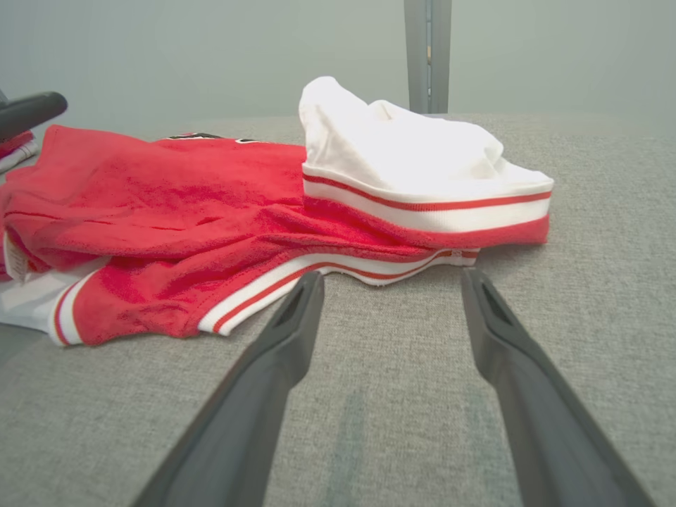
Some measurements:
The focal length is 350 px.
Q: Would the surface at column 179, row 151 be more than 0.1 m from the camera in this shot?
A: yes
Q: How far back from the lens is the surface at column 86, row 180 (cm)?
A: roughly 24.4 cm
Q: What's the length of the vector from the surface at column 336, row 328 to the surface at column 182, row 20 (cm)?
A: roughly 73.3 cm
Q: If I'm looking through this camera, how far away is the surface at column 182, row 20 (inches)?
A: roughly 26.0 in
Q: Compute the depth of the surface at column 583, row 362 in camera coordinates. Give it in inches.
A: roughly 5.2 in
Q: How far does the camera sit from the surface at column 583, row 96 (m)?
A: roughly 0.552 m
